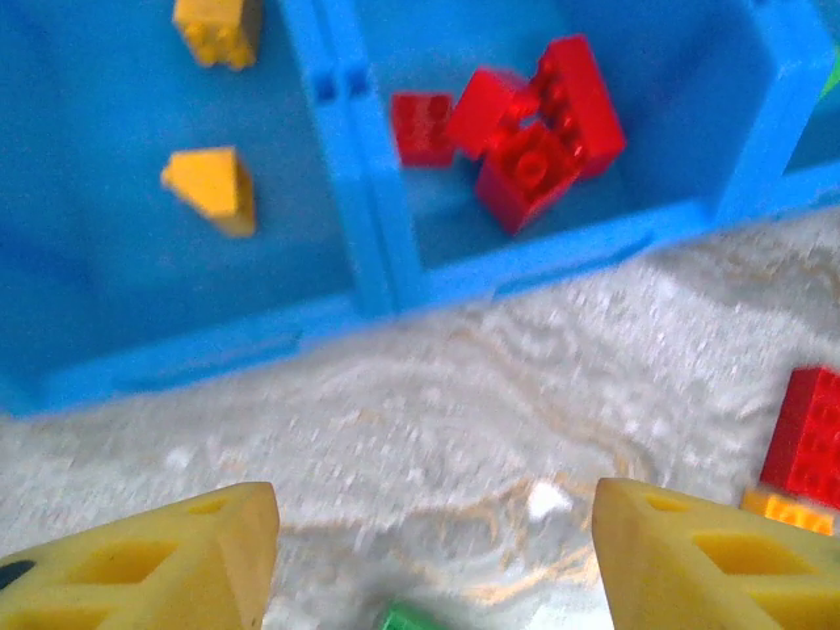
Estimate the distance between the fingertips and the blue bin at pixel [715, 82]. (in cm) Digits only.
19
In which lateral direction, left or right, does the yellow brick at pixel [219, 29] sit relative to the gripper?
left
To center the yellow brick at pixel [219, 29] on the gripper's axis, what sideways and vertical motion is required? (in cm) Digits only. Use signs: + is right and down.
(-11, -9)
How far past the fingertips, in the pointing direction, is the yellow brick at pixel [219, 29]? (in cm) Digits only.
22
